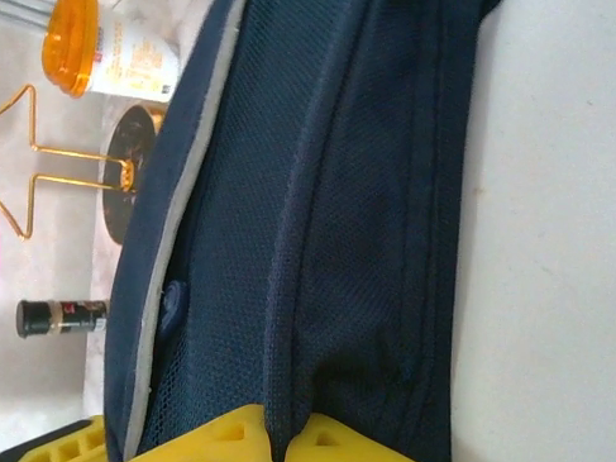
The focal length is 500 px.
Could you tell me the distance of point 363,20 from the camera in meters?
0.091

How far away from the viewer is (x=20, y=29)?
673 mm

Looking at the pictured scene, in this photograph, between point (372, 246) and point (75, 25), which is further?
point (75, 25)

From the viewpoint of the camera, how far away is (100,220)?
2.119ft

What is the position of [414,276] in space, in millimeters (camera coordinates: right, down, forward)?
(19, 8, 93)

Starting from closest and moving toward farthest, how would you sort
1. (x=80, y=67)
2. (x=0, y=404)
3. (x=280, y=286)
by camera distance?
(x=280, y=286), (x=80, y=67), (x=0, y=404)

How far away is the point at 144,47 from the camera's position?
18.72 inches

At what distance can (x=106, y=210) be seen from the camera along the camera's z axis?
0.565 m

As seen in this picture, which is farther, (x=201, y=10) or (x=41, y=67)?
(x=41, y=67)

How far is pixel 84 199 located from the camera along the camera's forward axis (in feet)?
2.376

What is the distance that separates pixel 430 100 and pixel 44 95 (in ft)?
2.393

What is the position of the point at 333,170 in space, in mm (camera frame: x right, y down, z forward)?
(4, -10, 87)

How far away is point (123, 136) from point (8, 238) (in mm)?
257

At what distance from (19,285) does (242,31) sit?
678mm

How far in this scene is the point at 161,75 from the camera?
0.491 metres

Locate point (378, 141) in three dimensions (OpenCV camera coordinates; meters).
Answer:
(0.013, -0.016, 0.092)

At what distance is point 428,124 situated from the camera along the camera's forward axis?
0.097 meters

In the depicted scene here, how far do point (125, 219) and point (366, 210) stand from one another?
48.5 centimetres

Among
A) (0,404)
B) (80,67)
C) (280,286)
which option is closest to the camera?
(280,286)

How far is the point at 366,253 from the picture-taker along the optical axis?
0.294ft

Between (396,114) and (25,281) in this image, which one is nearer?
(396,114)

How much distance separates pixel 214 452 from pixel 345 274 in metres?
0.036
